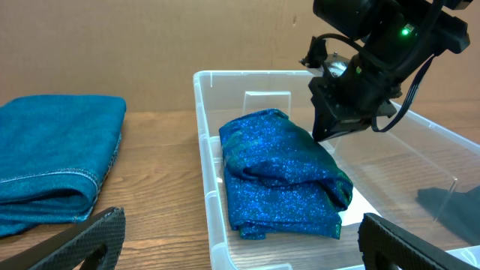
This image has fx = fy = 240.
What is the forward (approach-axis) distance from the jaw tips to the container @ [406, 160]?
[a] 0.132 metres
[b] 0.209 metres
[b]

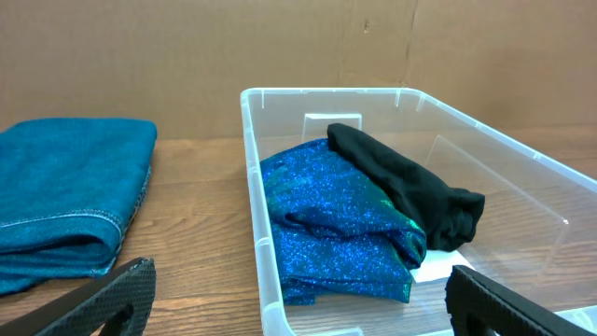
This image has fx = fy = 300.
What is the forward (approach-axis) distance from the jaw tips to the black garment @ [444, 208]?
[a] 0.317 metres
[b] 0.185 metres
[b]

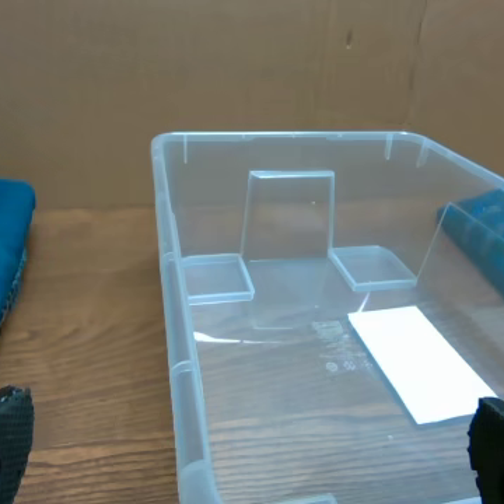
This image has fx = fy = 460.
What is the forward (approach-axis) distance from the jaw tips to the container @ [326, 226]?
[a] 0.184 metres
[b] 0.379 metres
[b]

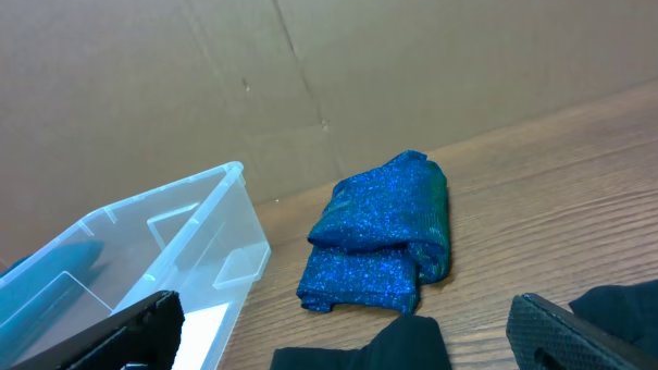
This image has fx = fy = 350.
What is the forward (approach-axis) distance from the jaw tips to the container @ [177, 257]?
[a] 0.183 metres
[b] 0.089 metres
[a]

